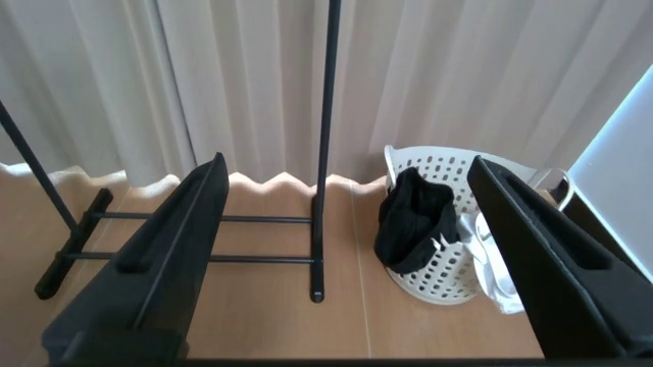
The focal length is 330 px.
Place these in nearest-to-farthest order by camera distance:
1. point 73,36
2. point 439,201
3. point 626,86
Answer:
point 439,201 → point 73,36 → point 626,86

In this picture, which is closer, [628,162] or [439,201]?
[439,201]

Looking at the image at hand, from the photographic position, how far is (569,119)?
1134 millimetres

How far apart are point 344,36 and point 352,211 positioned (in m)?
0.605

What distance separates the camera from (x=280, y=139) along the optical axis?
119.2 cm

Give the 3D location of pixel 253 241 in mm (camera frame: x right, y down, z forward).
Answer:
(-237, 189, 1099)

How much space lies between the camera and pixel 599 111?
1.106 meters

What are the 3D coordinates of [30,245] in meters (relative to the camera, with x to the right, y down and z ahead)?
(-0.922, 0.191, 1.023)

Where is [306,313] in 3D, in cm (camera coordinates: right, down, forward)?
(-5.2, 36.3, 92.9)

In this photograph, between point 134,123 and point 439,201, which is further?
point 134,123

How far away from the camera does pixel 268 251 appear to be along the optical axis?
1.072 m

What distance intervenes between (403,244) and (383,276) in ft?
1.123

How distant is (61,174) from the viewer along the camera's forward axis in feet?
4.075

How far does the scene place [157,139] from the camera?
1138 mm

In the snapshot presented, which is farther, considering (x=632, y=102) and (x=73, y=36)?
(x=632, y=102)

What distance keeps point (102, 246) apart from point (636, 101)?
1.748 metres

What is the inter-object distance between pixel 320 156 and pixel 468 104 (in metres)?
0.575

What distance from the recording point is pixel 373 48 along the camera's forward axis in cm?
96.2

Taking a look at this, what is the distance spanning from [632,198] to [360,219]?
86.8cm

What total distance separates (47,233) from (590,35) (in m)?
1.756

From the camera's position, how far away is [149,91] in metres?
1.011

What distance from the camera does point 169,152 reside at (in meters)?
1.169

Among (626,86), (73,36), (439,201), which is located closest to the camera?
(439,201)
